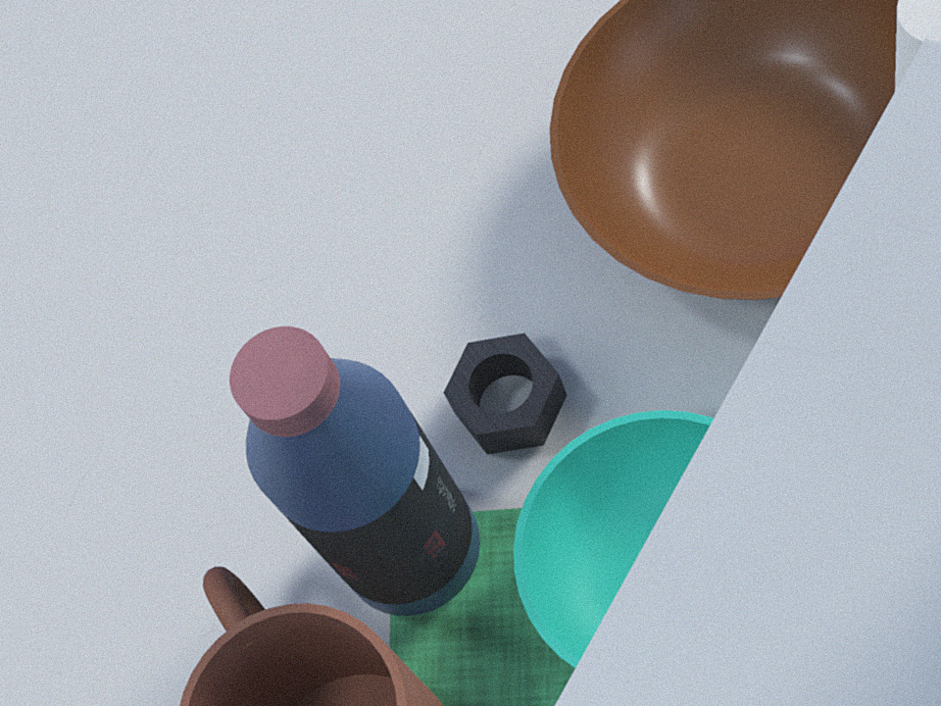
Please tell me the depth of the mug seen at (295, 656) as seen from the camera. roughly 57.7 centimetres
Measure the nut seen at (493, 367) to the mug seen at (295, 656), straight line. roughly 13.7 centimetres
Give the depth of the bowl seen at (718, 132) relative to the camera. roughly 67.4 centimetres
